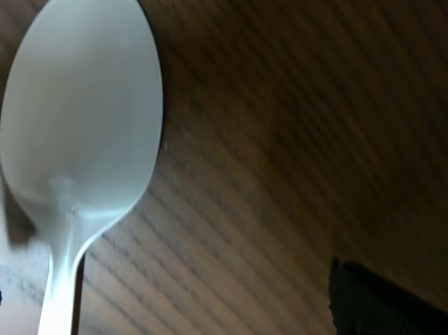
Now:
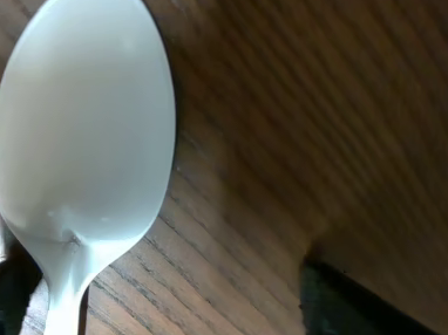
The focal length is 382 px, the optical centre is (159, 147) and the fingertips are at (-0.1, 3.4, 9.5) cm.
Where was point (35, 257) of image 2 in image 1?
[37, 225]
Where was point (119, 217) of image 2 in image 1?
[110, 189]
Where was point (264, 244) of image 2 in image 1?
[244, 218]
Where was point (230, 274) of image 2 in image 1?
[213, 247]
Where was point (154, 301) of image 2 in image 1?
[144, 273]
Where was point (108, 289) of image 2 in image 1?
[102, 259]
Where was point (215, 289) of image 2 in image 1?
[199, 261]
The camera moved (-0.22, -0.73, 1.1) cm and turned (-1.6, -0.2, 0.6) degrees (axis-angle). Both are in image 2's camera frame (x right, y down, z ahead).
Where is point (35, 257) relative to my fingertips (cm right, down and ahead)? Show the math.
Same point in image 1: (37, 225)
Lens distortion: small
Without the rotation = (37, 225) rotated by (1.6, 0.2, -0.6) degrees = (40, 215)
Shift in y = 215 - 257 = -42 px
Pixels from centre = 215 - 147 = 68 px
Depth = (focal length · move down - pixels from centre · move ahead) / shift = (382 · (-0.73) - 68 · 1.1) / (-42) = (-278.86 - 74.8) / (-42) = -353.66 / (-42) = 8.4 cm
Right of the camera = (x - centre x) · depth / focal length = (35 - 159) · 8.4 / 382 = -2.7 cm
Down from the camera = (y - centre y) · depth / focal length = (257 - 147) · 8.4 / 382 = 2.4 cm
From the fingertips = (right, down, depth) - fingertips = (-2.7, 2.4, 8.4) - (-0.1, 3.4, 9.5) = (-2.6, -1.0, -1.1) cm
Between the fingers? maybe
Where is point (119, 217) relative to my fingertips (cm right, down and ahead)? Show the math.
Same point in image 1: (110, 189)
Lens distortion: small
Without the rotation = (110, 189) rotated by (1.6, 0.2, -0.6) degrees = (112, 179)
Shift in y = 179 - 217 = -38 px
Pixels from centre = 179 - 147 = 32 px
Depth = (focal length · move down - pixels from centre · move ahead) / shift = (382 · (-0.73) - 32 · 1.1) / (-38) = (-278.86 - 35.2) / (-38) = -314.06 / (-38) = 8.3 cm
Right of the camera = (x - centre x) · depth / focal length = (119 - 159) · 8.3 / 382 = -0.9 cm
Down from the camera = (y - centre y) · depth / focal length = (217 - 147) · 8.3 / 382 = 1.5 cm
From the fingertips = (right, down, depth) - fingertips = (-0.9, 1.5, 8.3) - (-0.1, 3.4, 9.5) = (-0.8, -1.9, -1.2) cm
Between the fingers? no
